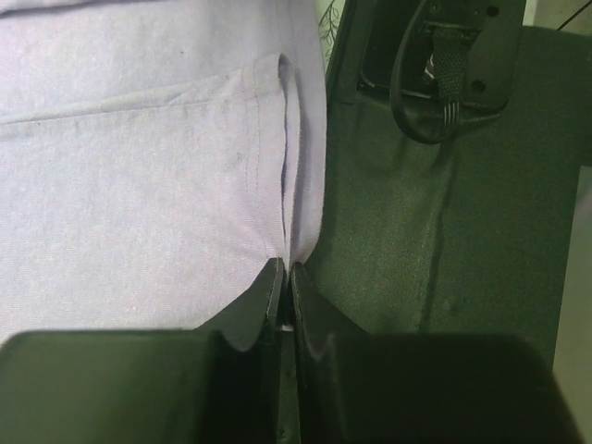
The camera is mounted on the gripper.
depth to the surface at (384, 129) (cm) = 17.2
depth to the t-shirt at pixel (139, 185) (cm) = 17.7
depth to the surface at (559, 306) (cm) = 15.2
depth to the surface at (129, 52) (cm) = 19.1
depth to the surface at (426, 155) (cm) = 16.8
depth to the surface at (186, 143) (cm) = 17.9
